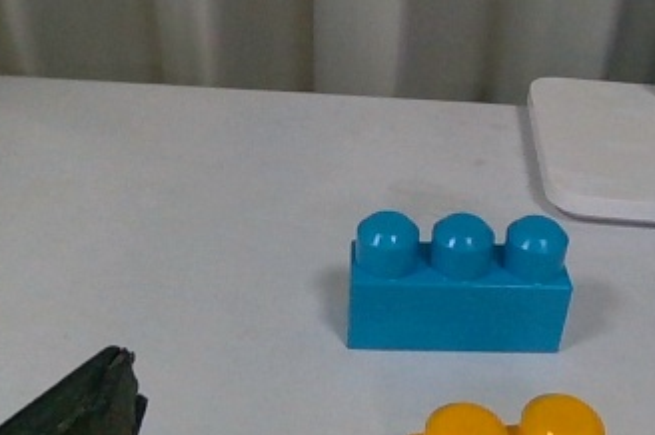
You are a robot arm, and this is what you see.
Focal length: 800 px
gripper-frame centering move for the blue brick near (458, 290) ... right: 21 mm and down: 125 mm
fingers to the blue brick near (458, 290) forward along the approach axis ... 202 mm
